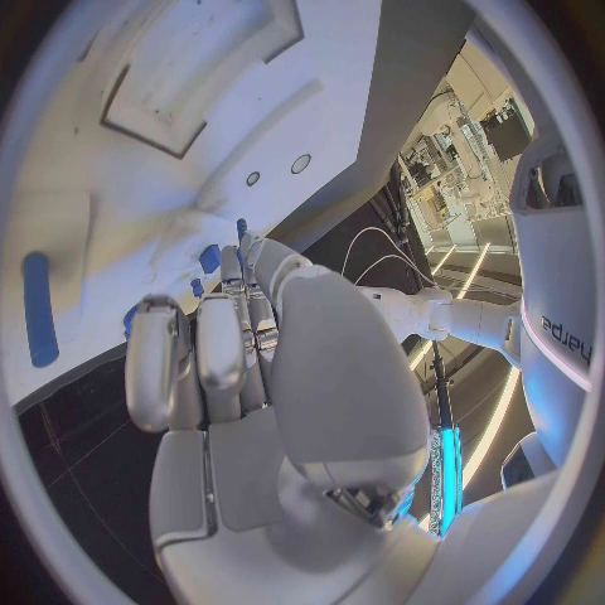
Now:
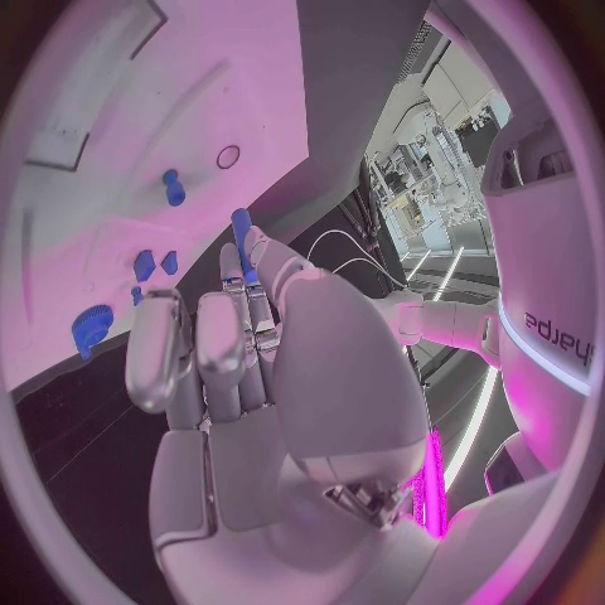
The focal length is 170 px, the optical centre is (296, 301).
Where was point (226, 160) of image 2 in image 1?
[298, 167]
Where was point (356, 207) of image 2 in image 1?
[385, 202]
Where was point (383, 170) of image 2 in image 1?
[407, 161]
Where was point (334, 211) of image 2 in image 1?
[365, 206]
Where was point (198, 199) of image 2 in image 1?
[268, 199]
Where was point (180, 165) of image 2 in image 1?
[263, 169]
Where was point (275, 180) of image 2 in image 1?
[326, 183]
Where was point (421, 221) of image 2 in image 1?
[446, 214]
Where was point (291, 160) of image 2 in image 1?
[342, 165]
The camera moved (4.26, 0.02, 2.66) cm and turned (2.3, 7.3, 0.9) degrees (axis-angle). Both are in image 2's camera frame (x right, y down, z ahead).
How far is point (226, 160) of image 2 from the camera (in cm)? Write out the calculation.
Match in image 1: (298, 167)
Lens distortion: too large to triangulate
Depth: about 12.2 cm
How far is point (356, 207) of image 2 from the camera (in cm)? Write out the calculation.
Match in image 1: (385, 202)
Lens distortion: too large to triangulate
Depth: about 66.4 cm
